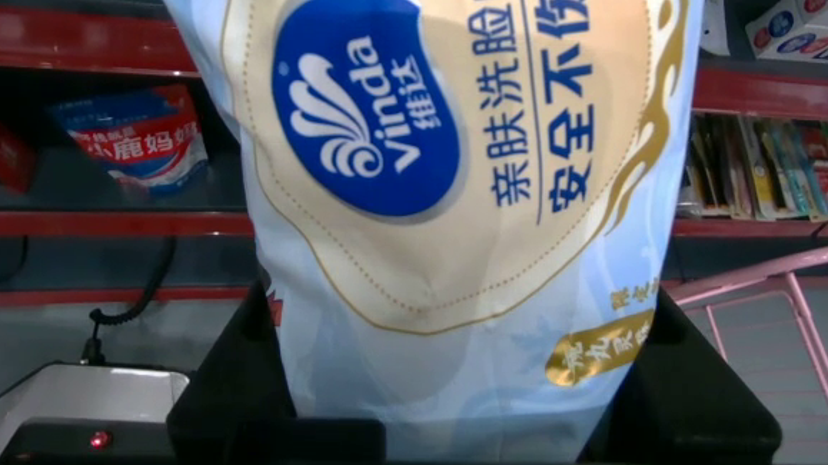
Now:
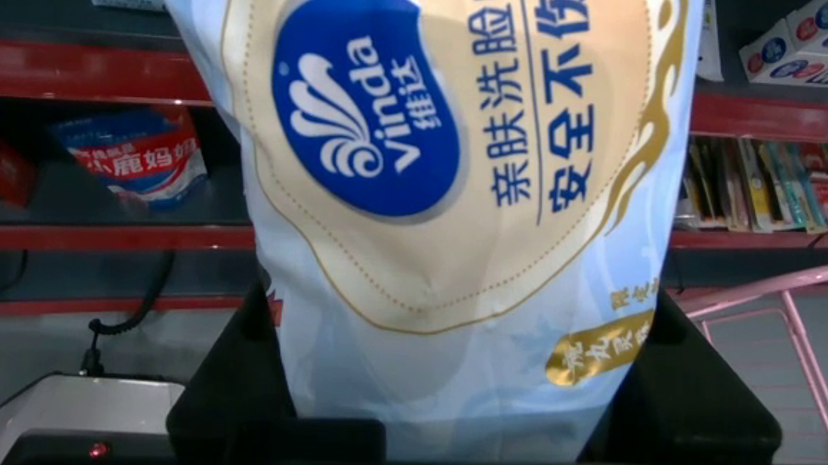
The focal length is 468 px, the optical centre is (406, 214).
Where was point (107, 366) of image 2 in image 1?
[109, 356]
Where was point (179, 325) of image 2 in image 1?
[180, 316]
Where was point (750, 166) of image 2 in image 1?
[753, 154]
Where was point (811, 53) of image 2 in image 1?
[819, 26]
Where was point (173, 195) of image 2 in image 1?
[174, 180]
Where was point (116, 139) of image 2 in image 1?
[117, 122]
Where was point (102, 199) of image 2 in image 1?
[102, 184]
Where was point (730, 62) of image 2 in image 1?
[736, 37]
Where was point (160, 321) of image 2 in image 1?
[162, 311]
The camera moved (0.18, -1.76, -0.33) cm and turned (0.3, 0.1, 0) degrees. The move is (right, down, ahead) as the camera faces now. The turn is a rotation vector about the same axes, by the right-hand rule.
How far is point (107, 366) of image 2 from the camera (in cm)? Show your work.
Same point in image 1: (109, 356)
Lens distortion: small
With the camera's turn undone = (109, 356) rotated by (-0.3, -0.1, 0) degrees = (107, 359)
Disparity in y = 359 − 366 = -7 px, too small to triangulate
Depth by eye ≈ 100.0 cm
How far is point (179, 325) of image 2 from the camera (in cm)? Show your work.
Same point in image 1: (180, 316)
Lens distortion: small
With the camera's turn undone = (180, 316) rotated by (-0.3, -0.1, 0) degrees = (179, 319)
Disparity in y = 319 − 325 = -6 px, too small to triangulate
Depth by eye ≈ 104.7 cm
